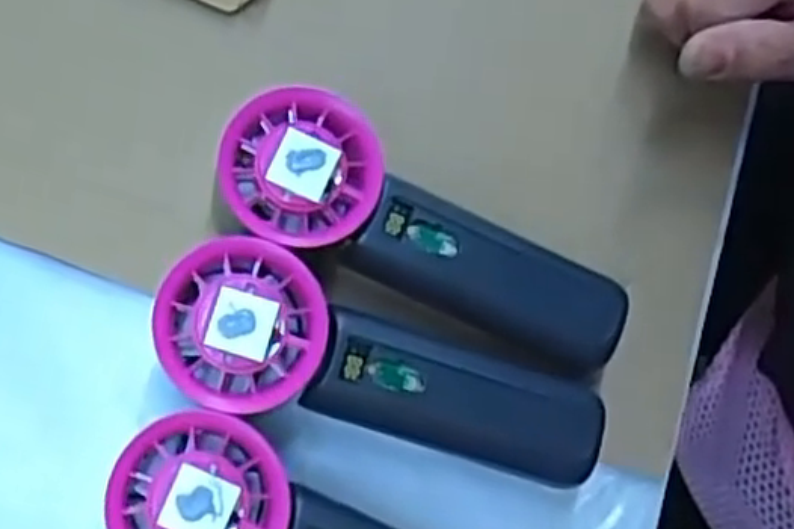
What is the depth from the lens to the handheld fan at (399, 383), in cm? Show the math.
Edges: (153, 303), (605, 418)
Physical span across the view ≈ 16.3 cm
Apparent span = √((605 - 153)² + (418 - 303)²) = 466 px
Focal length ≈ 990 px
Distance from the camera = focal length · physical span / apparent span = 990 · 16.3 / 466 = 34.6 cm
